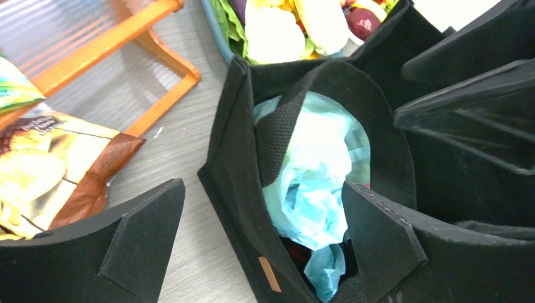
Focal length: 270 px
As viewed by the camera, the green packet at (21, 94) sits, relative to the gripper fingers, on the left.
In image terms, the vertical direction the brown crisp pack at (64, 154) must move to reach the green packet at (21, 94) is up.
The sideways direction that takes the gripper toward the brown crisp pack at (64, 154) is left.
